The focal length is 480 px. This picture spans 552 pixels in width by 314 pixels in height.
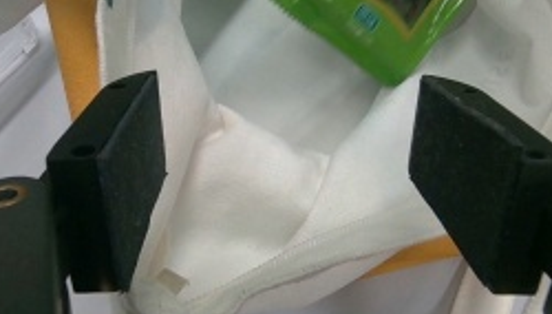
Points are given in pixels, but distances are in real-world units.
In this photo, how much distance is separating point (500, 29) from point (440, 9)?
0.04m

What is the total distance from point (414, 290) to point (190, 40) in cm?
17.1

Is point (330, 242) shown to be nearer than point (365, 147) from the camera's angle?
Yes

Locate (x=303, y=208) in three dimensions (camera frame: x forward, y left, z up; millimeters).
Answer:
(182, -10, -19)

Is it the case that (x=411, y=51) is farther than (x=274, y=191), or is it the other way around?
(x=411, y=51)

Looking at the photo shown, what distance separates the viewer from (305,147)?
248 mm

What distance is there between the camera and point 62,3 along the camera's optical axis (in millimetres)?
151

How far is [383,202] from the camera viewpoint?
0.19 meters

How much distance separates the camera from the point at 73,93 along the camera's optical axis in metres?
0.16

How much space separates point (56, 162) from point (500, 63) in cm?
22.7

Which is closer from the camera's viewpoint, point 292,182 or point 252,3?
point 292,182

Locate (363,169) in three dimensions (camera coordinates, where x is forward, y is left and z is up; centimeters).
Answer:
(19.7, -3.5, -0.5)

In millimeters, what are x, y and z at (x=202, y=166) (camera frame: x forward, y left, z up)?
(177, 27, -3)

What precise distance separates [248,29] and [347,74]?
0.06m

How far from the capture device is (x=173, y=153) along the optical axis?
0.535ft

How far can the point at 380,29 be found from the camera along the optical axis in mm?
211

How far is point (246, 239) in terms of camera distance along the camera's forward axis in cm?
17.9

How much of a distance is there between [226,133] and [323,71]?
101 mm

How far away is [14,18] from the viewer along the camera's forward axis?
0.514 ft

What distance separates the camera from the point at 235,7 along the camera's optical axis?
0.888 feet

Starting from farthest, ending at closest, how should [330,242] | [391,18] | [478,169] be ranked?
[391,18] > [330,242] > [478,169]

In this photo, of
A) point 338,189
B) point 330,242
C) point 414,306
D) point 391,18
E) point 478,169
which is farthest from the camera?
point 414,306

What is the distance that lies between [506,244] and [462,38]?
0.642ft
